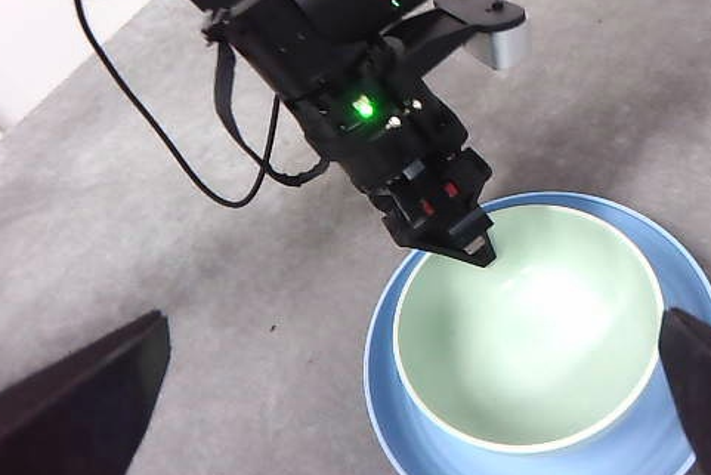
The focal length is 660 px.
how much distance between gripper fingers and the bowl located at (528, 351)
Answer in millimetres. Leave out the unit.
268

